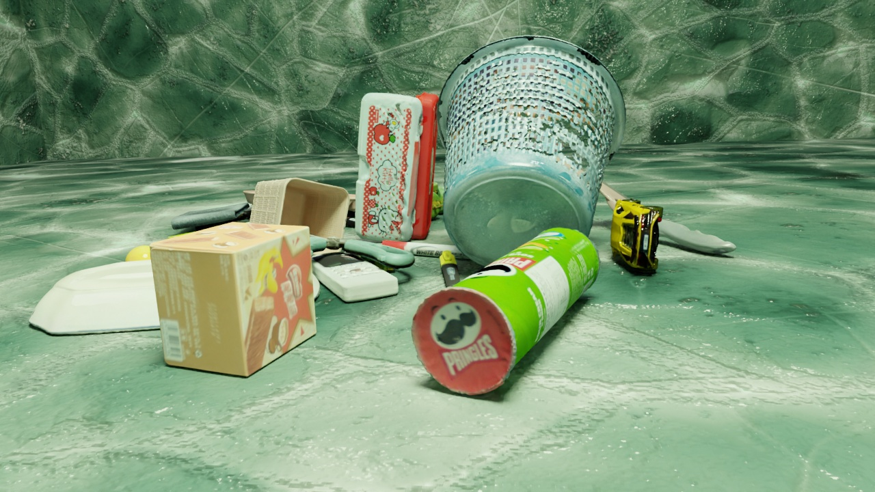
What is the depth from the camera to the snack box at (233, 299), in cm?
48.4
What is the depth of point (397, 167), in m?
0.816
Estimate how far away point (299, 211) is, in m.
0.765
